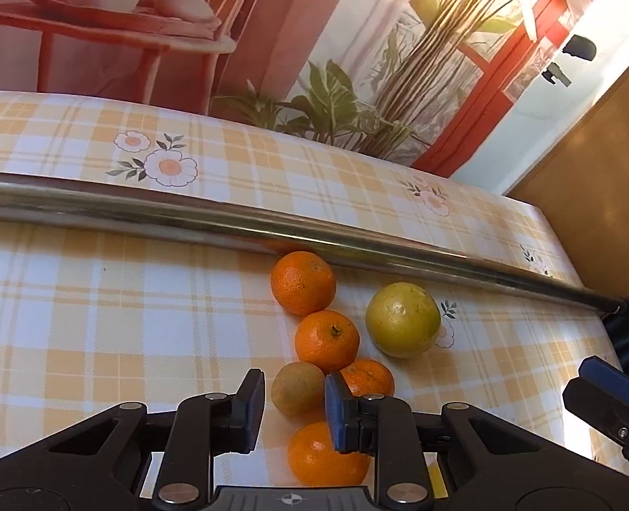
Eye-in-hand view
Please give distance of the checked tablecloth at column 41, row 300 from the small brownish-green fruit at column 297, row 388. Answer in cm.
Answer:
13.6 cm
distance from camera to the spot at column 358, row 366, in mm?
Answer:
187 mm
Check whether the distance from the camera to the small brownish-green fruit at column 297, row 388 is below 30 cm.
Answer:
Yes
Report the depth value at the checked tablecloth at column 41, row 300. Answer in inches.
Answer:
6.2 in
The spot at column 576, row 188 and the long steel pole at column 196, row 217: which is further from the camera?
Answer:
The spot at column 576, row 188
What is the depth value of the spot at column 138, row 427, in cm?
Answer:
7.9 cm
